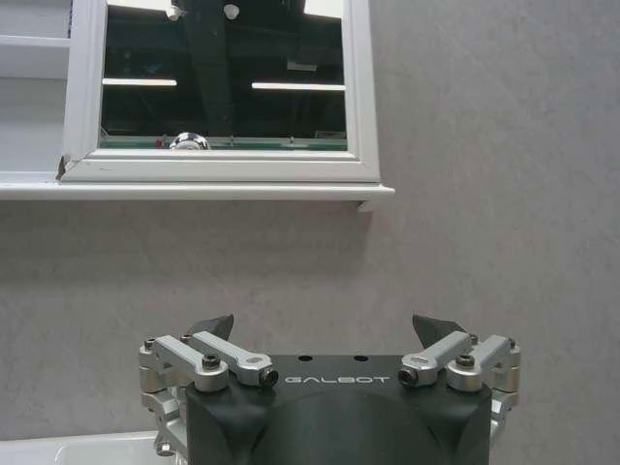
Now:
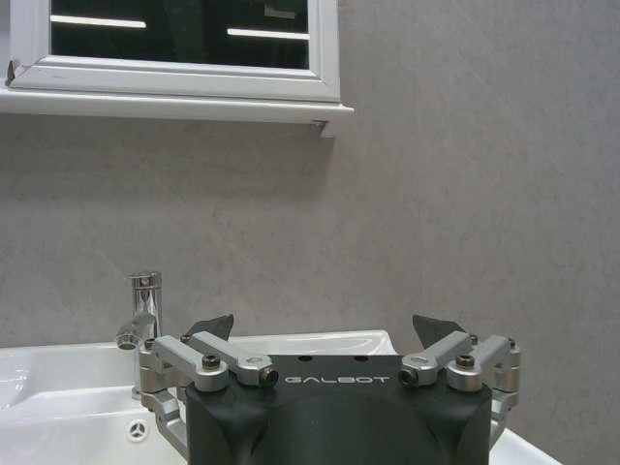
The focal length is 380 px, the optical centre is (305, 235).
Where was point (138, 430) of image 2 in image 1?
out of view
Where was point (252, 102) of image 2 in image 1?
[291, 186]
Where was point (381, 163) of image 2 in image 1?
[420, 236]
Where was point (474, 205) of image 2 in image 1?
[520, 277]
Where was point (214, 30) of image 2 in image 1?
[253, 116]
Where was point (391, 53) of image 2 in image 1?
[426, 125]
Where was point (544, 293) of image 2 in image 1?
[605, 371]
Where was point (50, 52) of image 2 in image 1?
[99, 146]
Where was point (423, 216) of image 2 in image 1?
[467, 290]
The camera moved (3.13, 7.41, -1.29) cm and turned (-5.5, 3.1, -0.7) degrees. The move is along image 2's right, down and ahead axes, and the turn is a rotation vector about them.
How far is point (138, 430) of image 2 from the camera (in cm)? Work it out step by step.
Same point in image 1: out of view, so can't triangulate
Estimated depth ≈ 51.7 cm
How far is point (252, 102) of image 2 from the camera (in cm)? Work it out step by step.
Same point in image 1: (291, 186)
Lens distortion: small
With the camera's turn undone = (291, 186) rotated by (5.5, -3.1, 0.7) degrees = (271, 148)
Disparity in y = 148 − 102 = 46 px
Pixels from centre = 148 − 235 = -87 px
Depth = (focal length × move down − pixels from centre × move ahead) / disparity = (380 × 7.41 − (-87) × (-1.29)) / 46 = (2815.8 − 112.23) / 46 = 2703.57 / 46 = 58.8 cm
